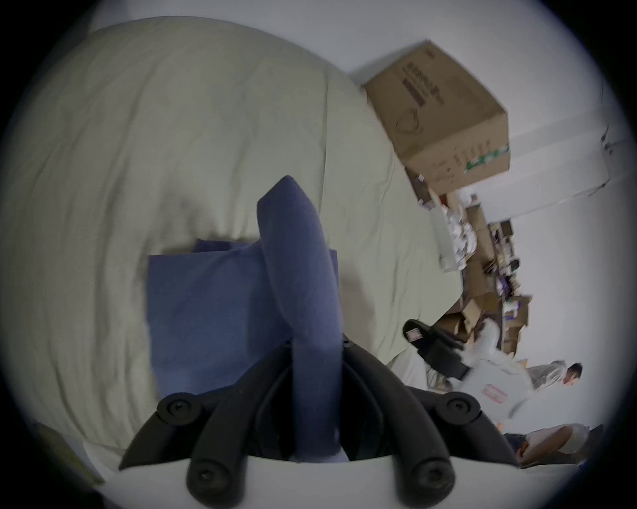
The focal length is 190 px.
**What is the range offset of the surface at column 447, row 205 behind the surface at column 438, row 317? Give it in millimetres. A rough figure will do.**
Something like 398 mm.

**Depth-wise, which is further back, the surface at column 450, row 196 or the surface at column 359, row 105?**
I'd go with the surface at column 450, row 196.

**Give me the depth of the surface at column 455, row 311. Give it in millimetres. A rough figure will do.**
The depth is 1043 mm.

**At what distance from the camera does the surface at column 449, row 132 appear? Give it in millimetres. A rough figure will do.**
That's 463 mm.

